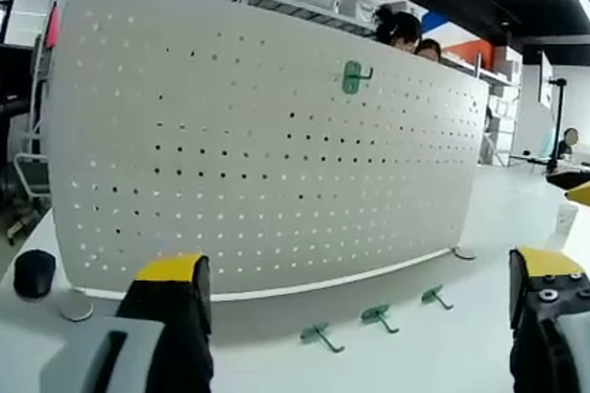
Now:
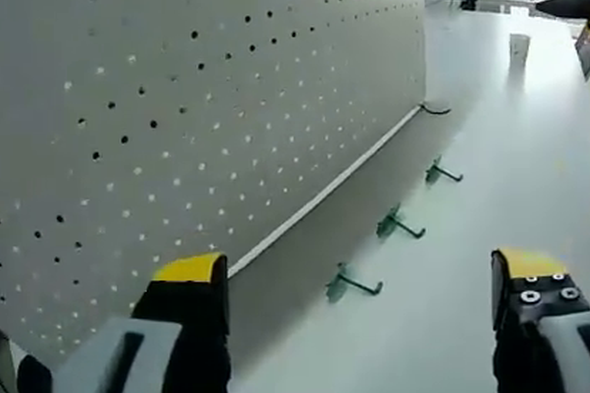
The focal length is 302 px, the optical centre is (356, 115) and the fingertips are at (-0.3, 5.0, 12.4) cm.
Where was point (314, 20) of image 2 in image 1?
[375, 155]
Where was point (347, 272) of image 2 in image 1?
[324, 330]
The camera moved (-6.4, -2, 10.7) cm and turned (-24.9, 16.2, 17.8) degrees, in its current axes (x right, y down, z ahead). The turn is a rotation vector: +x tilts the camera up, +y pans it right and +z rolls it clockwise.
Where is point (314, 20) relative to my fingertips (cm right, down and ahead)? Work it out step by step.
In image 1: (375, 155)
Lens distortion: small
Corrected for the turn = (375, 155) rotated by (24.9, -16.2, -17.8) degrees = (278, 27)
Shift in x = 278 - 314 = -36 px
Pixels from centre = 278 - 356 = -78 px
Depth = (focal length * move right - pixels from centre * move ahead) / shift = (302 * (-6.4) - (-78) * 10.7) / (-36) = (-1932.8 - (-834.6)) / (-36) = -1098.2 / (-36) = 30.5 cm
Right of the camera ≈ -4.5 cm
Down from the camera ≈ -10.1 cm
Offset = (right, down, depth) - fingertips = (-4.5, -10.1, 30.5) - (-0.3, 5.0, 12.4) = (-4.2, -15.1, 18.1) cm
Between the fingers? no
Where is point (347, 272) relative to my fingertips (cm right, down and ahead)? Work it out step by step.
In image 1: (324, 330)
Lens distortion: too large to triangulate
Estimated depth ≈ 26.7 cm
Right of the camera ≈ -0.9 cm
Down from the camera ≈ 15.3 cm
Offset = (right, down, depth) - fingertips = (-0.9, 15.3, 26.7) - (-0.3, 5.0, 12.4) = (-0.6, 10.3, 14.3) cm
Between the fingers? no
